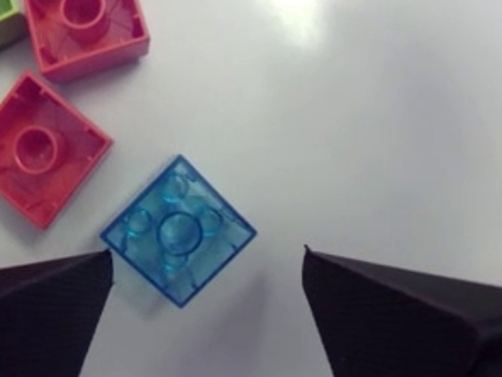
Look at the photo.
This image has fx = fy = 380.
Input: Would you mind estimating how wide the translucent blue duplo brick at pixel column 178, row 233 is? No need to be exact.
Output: 3 cm.
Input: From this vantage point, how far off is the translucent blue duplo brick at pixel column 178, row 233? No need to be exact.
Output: 11 cm.
